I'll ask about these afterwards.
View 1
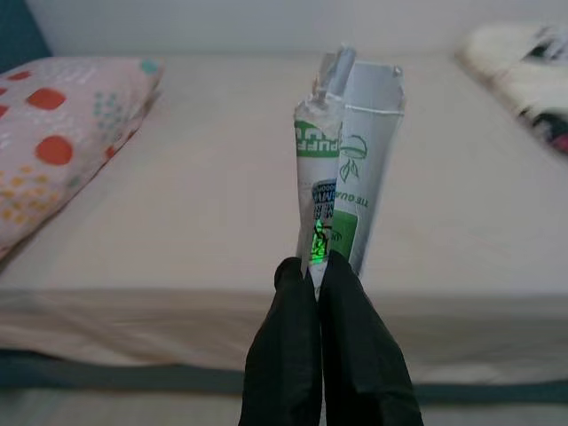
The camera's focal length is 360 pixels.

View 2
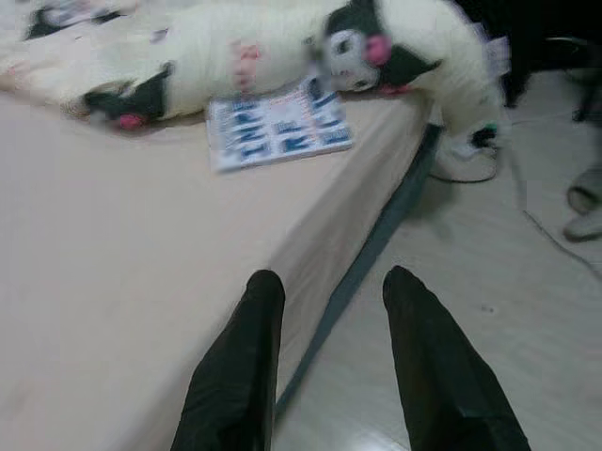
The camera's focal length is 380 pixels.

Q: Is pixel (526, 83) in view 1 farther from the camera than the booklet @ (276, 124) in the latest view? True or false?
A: True.
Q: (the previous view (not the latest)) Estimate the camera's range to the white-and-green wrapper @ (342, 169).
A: ~10.0 cm.
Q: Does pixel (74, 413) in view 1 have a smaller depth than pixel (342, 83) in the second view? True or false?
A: False.
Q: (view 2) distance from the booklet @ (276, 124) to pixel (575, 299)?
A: ~81.6 cm.
